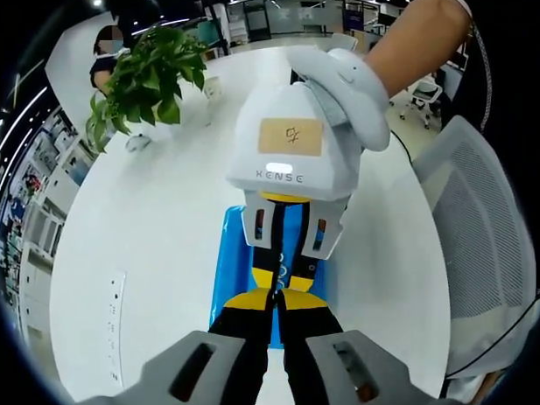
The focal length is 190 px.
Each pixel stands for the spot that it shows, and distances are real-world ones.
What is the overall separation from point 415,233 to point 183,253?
14.84 inches

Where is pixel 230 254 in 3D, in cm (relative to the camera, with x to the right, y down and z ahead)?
(-5.0, 6.5, 22.5)

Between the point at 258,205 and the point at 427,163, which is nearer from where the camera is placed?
the point at 258,205

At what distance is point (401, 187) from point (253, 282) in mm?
296

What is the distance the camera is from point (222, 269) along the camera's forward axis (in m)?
0.201

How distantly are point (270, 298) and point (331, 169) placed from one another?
8.1 cm

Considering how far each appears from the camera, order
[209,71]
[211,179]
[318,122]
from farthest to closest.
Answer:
[209,71] → [211,179] → [318,122]

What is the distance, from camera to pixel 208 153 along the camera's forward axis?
395 mm

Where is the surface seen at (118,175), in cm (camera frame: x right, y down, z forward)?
(-48.8, -8.9, 44.4)

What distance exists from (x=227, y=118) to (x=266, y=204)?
1.364 ft

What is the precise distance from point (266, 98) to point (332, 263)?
0.220 meters

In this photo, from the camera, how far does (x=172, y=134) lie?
0.488 meters

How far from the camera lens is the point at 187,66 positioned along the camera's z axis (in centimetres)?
30.8

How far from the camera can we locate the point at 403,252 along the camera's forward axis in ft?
0.705

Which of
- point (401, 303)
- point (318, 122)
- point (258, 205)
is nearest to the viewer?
point (318, 122)

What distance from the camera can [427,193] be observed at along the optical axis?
284 millimetres

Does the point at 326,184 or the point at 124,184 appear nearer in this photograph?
the point at 326,184

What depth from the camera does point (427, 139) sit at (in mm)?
1308

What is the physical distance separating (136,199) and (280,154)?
43.5 cm

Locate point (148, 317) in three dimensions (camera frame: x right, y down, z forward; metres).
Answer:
(-0.203, 0.189, 0.212)

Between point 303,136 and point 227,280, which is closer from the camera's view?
point 303,136

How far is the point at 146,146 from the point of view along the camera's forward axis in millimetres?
491

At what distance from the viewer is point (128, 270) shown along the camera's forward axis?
0.263m
